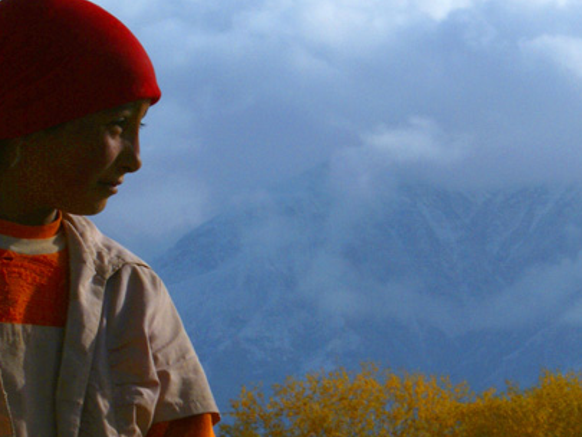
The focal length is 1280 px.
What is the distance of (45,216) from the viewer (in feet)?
8.04

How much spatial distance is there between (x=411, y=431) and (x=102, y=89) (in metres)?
44.3

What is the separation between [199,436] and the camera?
2.41 metres

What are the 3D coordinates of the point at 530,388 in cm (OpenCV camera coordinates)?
(953, 676, 5056)

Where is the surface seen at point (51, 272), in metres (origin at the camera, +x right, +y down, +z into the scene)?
(-0.45, 0.10, 2.41)

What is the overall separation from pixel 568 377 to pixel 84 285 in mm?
50612

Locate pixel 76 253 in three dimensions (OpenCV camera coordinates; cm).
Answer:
(-41, 7, 242)

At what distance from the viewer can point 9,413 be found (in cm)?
220

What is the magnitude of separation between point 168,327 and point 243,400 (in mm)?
43566

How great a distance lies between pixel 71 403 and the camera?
2254 mm

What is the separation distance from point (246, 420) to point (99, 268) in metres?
43.2

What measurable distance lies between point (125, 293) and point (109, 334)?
106mm

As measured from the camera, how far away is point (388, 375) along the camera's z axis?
48.5m

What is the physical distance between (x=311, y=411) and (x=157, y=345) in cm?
4318

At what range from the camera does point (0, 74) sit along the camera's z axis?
7.72ft

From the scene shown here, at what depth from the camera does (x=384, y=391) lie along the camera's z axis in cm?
4684

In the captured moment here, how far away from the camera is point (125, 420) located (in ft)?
7.62

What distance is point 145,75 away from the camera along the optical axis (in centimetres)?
239
